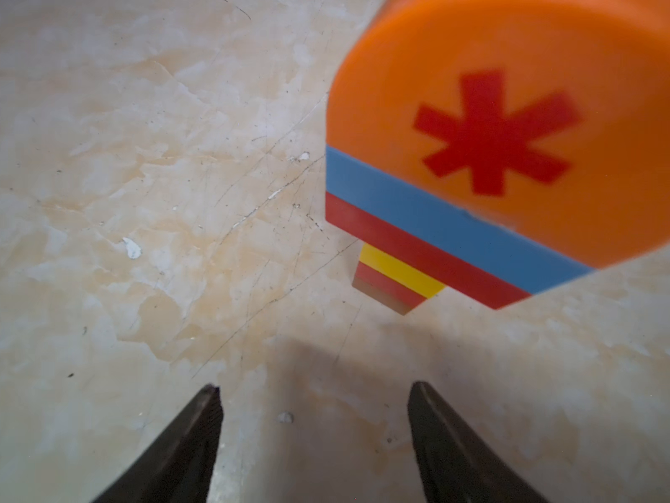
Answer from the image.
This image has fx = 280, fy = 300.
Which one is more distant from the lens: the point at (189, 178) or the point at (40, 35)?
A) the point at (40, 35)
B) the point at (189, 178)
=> A
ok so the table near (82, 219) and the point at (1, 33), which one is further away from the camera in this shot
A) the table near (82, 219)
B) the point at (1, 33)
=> B
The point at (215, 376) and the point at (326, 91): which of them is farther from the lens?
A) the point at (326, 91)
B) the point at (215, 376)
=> A
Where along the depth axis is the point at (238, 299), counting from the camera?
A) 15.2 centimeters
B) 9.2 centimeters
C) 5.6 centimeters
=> A
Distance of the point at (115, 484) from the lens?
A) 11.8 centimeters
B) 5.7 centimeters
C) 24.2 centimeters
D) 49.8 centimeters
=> B
